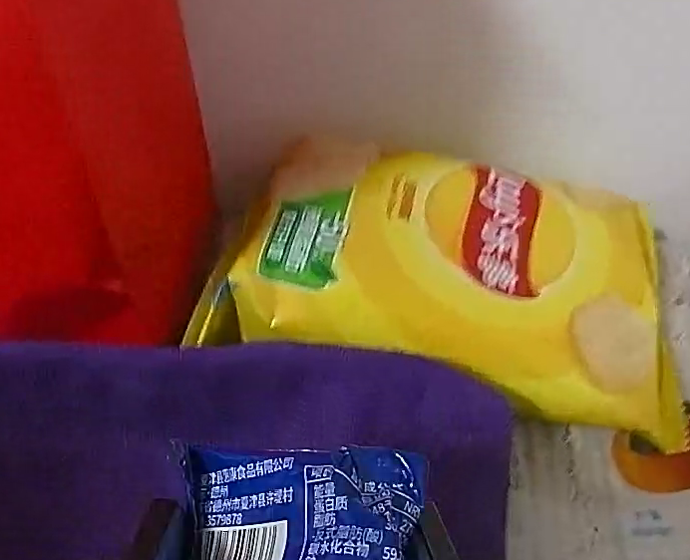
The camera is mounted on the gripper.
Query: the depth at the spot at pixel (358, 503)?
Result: About 99 millimetres.
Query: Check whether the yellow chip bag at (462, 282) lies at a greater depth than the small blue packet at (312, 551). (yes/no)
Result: Yes.
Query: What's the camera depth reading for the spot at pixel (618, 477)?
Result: About 204 millimetres.
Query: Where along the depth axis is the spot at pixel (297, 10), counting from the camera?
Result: About 239 millimetres.
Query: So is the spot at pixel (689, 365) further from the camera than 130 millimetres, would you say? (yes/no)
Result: Yes.
